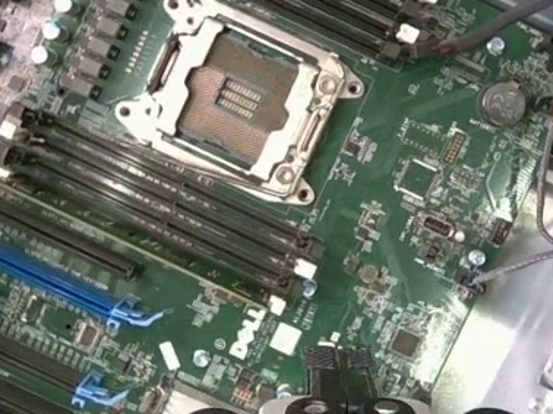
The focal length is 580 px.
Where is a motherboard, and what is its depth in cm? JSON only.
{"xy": [179, 167], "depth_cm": 27.6}
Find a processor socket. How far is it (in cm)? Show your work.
Location: (237, 101)
Edge pixels: (157, 62), (319, 136)
Size in the image = sqrt((319 - 157)^2 + (136 - 62)^2) = 178 px
Actual size: about 8.4 cm
Depth = focal length * actual size / size in the image = 580 * 8.4 / 178 = 27.4 cm
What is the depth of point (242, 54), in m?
0.272
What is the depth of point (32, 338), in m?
0.281
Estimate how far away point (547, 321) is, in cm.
29.4
